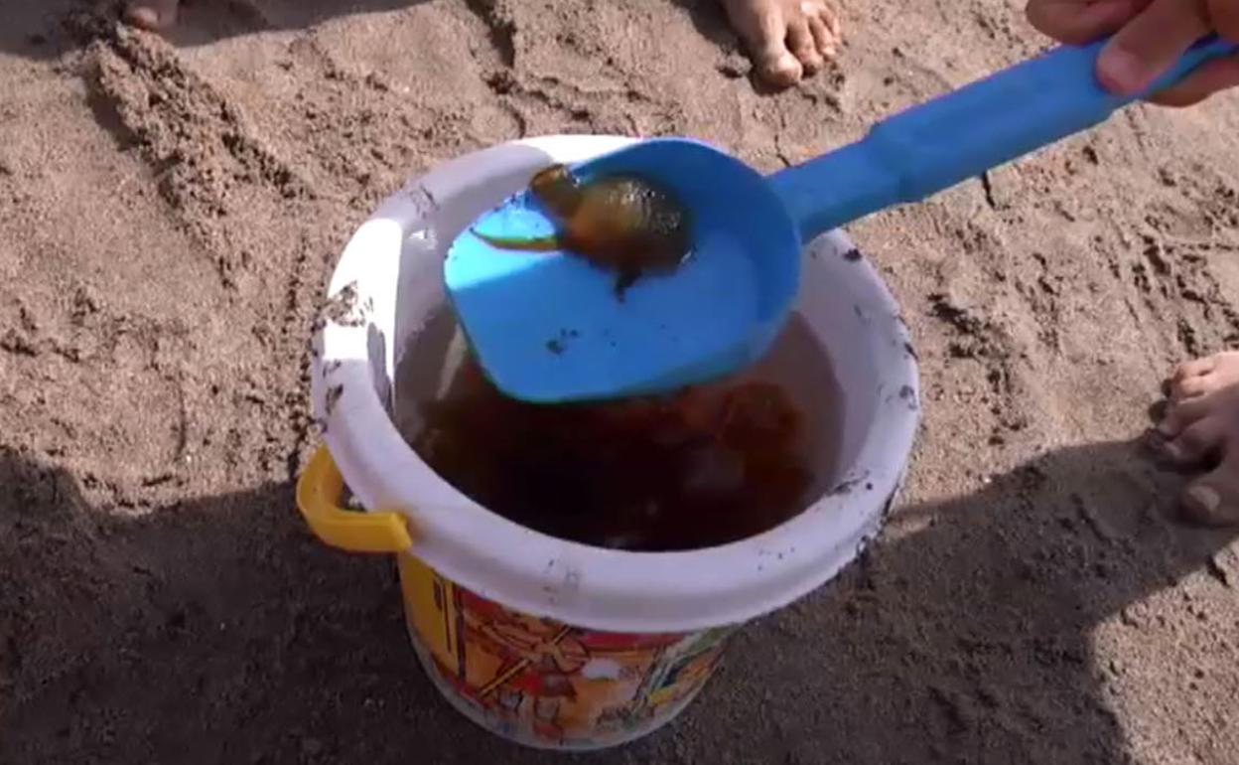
the white plastic bucket at (545, 588) physical width = 204 millimetres
width across the bucket rim at (549, 556) = 188 millimetres
the white plastic bucket at (545, 588) camera distance = 797 millimetres
